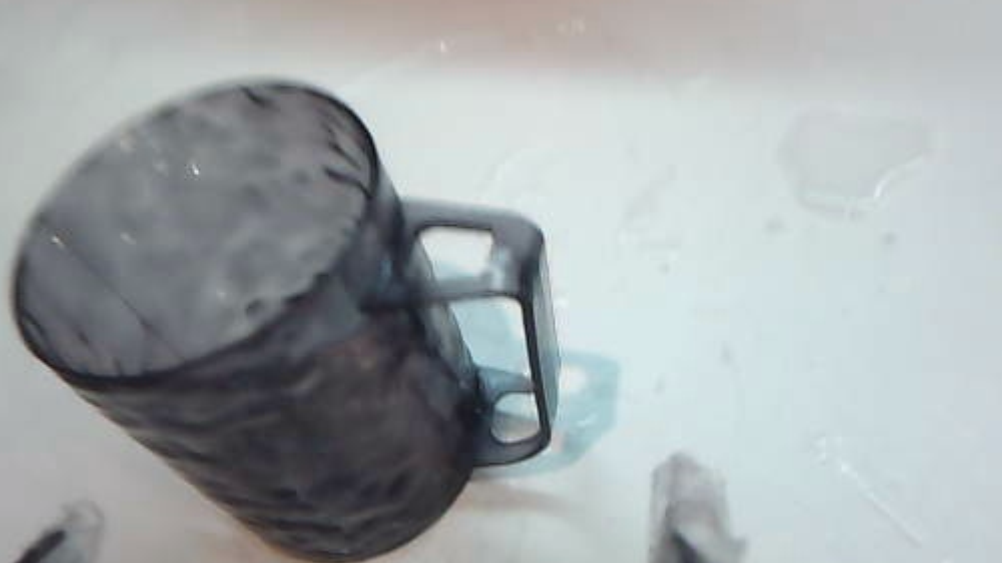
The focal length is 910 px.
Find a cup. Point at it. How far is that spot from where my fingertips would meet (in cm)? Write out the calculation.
Where the fingertips would meet: at (367, 548), depth ≈ 9.6 cm
Cup: at (225, 281), depth ≈ 22.3 cm
Forward = object depth − fingertip depth = 22.3 − 9.6 = 12.7 cm
Right of the fingertips ≈ -4.6 cm
Down from the fingertips ≈ -1.6 cm
Total distance = √(forward² + right² + down²) = √(12.7² + (-4.6)² + (-1.6)²) = 13.6 cm
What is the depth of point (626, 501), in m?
0.215
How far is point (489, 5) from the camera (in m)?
0.362
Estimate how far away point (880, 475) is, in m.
0.203
